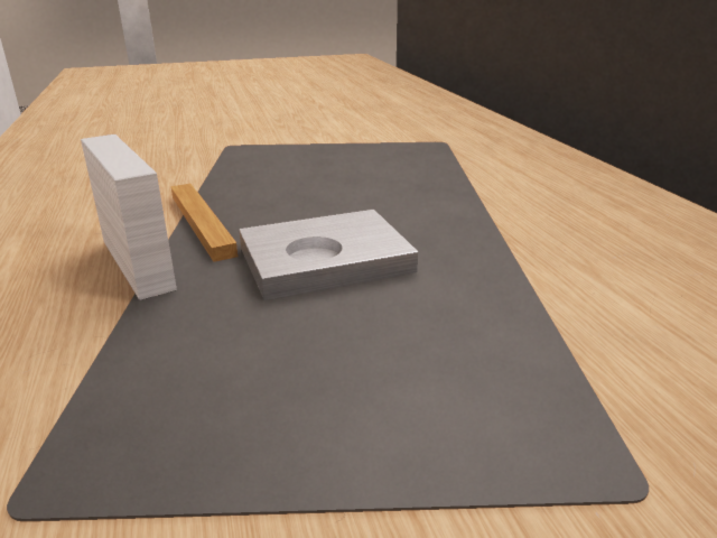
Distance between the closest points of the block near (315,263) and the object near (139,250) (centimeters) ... 6
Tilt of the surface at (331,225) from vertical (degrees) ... 90
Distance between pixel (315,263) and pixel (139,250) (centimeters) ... 13
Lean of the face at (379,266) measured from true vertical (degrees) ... 0
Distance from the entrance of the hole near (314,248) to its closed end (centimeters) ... 1
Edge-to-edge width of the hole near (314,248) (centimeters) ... 5
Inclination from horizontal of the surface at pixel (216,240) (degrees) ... 1
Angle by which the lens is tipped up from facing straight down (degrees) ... 62
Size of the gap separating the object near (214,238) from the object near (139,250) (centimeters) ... 4
